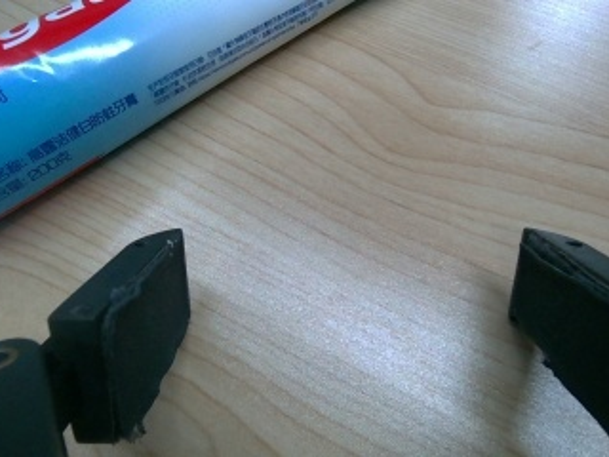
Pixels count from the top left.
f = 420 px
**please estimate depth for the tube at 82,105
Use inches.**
about 4.2 inches

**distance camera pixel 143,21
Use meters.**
about 0.112 meters

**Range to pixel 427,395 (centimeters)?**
about 9.5 centimeters

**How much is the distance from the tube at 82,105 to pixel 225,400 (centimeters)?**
about 8.1 centimeters

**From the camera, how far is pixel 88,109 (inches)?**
about 4.2 inches

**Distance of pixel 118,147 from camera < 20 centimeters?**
yes

